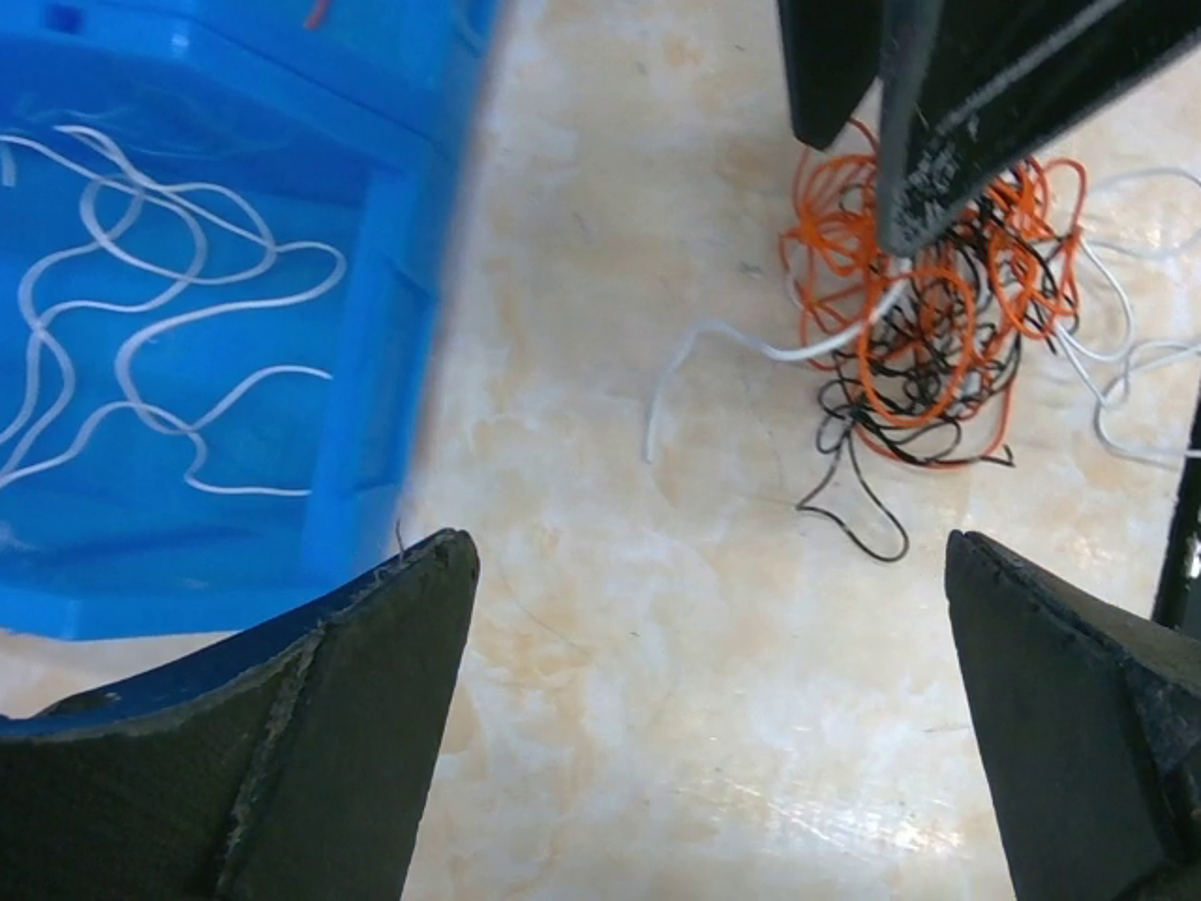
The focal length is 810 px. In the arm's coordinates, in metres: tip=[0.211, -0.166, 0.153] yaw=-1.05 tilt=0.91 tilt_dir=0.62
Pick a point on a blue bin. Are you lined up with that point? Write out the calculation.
Blue bin: pixel (100, 552)
Spot straight below the gripper: (759, 516)
Gap right in the image ≈ -0.185 m
Gap up in the image ≈ -0.008 m
Image right, in the arm's axes = (cos(yaw), sin(yaw)) = (cos(-1.05), sin(-1.05)) = (0.498, -0.867)
Image up, in the arm's axes = (-sin(yaw), cos(yaw)) = (0.867, 0.498)
Move = gap right × image right + gap up × image up = -0.185 × (0.498, -0.867) + (-0.008) × (0.867, 0.498) = (-0.099, 0.156) m
New position = tip + move = (0.211, -0.166) + (-0.099, 0.156) = (0.112, -0.010) m
Length of the move = √((-0.099)² + 0.156²) = 0.185 m
Lined up (within 0.02 m)? 0.185 ≥ 0.02, so no
